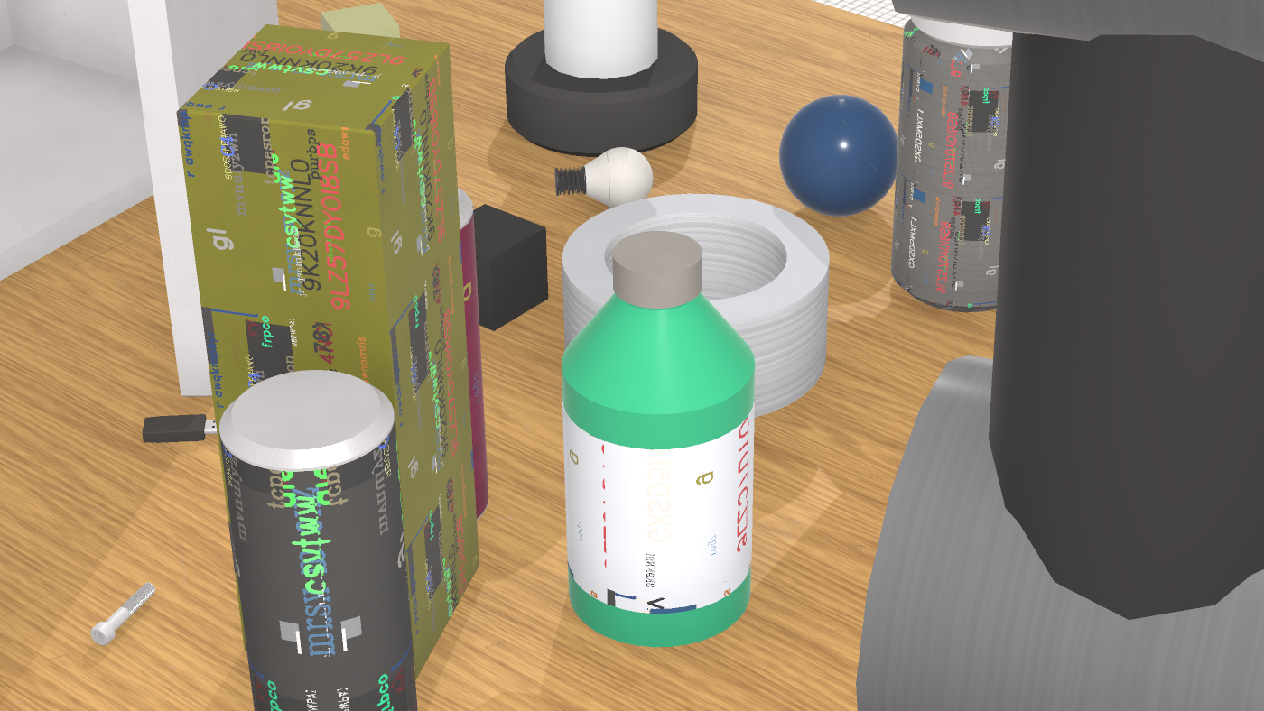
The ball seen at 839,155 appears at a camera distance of 41.2 in.
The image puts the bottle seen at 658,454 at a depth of 30.2 in.
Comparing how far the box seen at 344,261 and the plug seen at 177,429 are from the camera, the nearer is the box.
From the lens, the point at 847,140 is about 41.2 in away.
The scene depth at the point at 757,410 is 36.8 in.
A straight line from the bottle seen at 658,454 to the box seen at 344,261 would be 5.1 in long.
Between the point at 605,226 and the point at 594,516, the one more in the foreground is the point at 594,516.
